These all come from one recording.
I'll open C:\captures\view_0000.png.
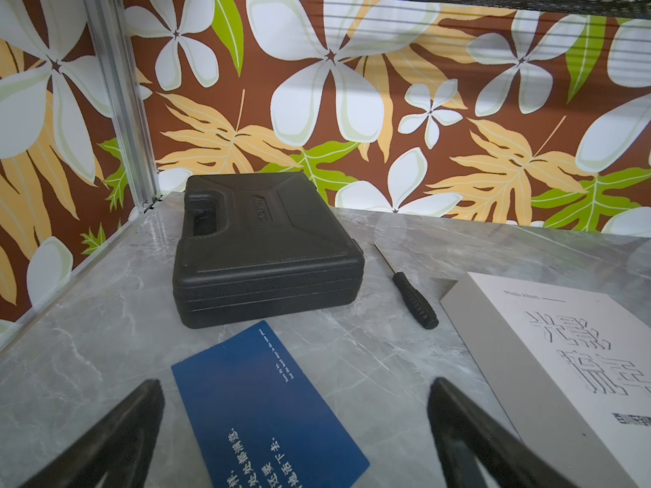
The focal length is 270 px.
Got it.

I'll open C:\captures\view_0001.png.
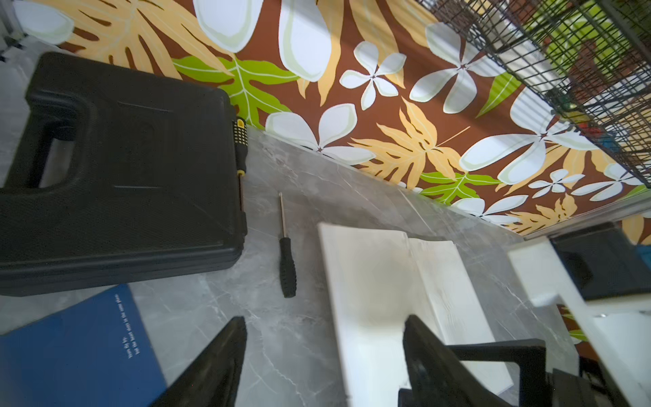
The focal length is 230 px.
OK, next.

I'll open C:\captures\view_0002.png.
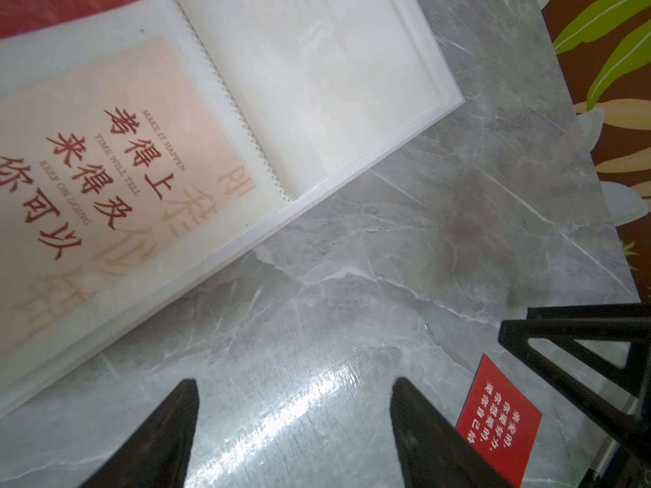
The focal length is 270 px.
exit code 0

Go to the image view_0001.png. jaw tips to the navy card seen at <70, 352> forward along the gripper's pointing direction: 6 centimeters
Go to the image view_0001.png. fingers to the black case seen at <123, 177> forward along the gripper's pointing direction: 14 centimeters
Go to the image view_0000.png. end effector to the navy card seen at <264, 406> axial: 8 centimeters
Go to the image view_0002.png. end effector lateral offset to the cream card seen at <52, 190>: Left 12 centimeters
